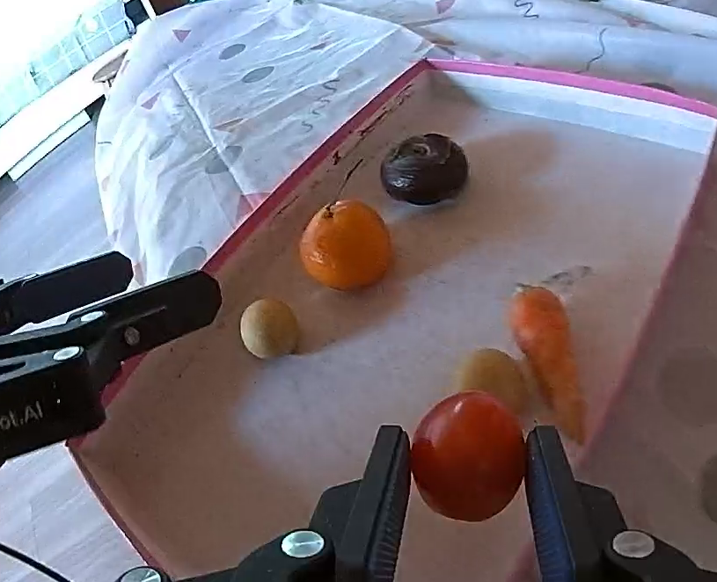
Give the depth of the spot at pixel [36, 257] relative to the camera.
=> 164.1cm
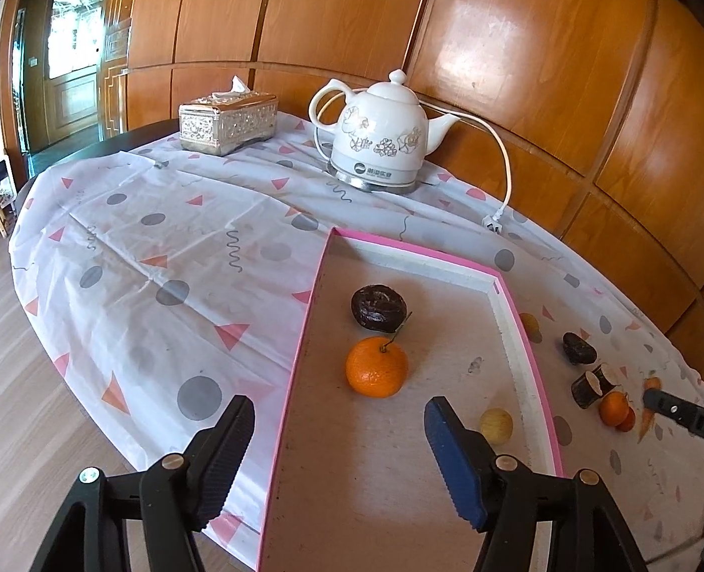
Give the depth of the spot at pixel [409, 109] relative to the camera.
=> 40.1cm
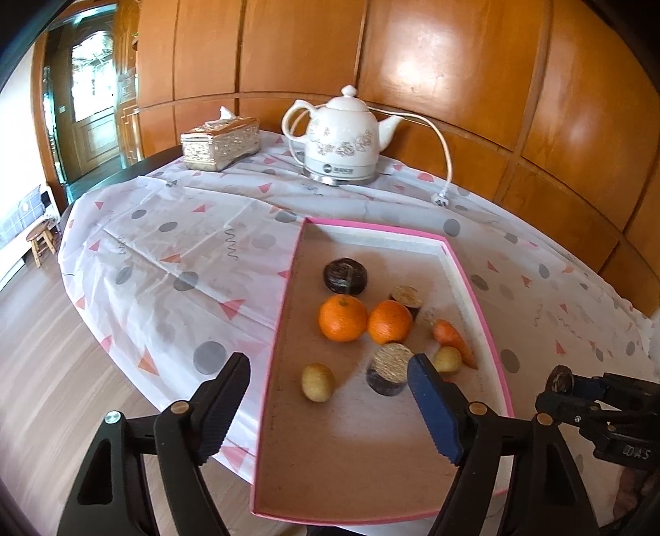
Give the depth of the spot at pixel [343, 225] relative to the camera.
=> 30.6cm
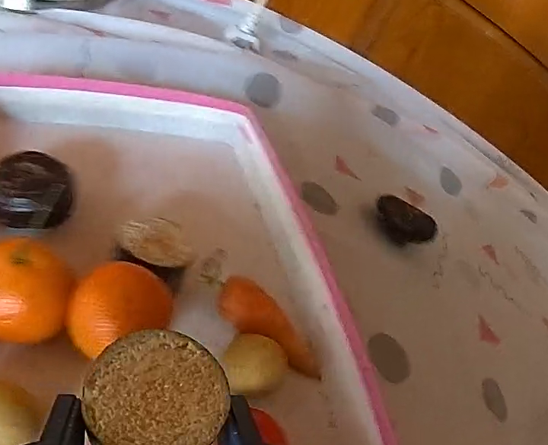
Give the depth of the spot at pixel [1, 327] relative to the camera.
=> 13.9cm
